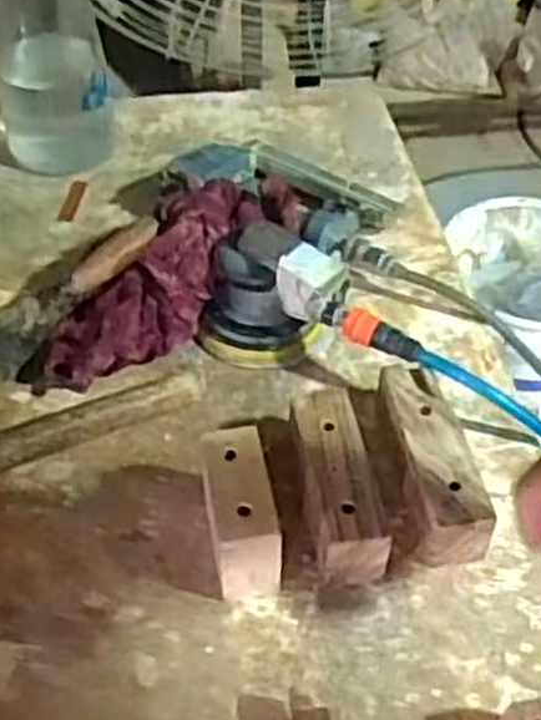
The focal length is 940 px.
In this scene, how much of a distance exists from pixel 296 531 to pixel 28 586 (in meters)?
0.191

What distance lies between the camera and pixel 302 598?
2.093 feet

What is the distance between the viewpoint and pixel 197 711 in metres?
0.579

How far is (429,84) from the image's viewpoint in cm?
201.8

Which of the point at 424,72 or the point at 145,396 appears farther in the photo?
the point at 424,72

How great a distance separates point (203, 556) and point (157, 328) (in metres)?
0.194

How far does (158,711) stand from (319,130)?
0.627 meters

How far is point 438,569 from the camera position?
0.653 m

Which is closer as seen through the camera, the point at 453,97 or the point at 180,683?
the point at 180,683

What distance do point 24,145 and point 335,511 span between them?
1.810 feet

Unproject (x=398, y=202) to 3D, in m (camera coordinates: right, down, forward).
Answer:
(0.123, -0.151, 0.915)

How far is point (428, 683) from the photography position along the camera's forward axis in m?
0.595

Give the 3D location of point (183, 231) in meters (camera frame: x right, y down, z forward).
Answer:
(-0.068, -0.101, 0.753)

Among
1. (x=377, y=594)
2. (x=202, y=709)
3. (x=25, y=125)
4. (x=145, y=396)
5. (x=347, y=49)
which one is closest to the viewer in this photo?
(x=202, y=709)

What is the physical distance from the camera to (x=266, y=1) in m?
1.914

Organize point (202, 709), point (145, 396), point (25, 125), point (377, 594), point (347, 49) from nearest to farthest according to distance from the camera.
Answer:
point (202, 709), point (377, 594), point (145, 396), point (25, 125), point (347, 49)

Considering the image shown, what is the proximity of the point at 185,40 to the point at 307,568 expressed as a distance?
1370 millimetres

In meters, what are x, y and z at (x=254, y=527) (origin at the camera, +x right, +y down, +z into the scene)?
(-0.010, 0.106, 0.591)

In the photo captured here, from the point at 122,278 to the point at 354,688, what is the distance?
361 millimetres

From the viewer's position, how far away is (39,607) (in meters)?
0.635

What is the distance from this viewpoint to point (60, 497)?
0.700 metres

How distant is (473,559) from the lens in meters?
0.654

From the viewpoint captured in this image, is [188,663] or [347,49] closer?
[188,663]
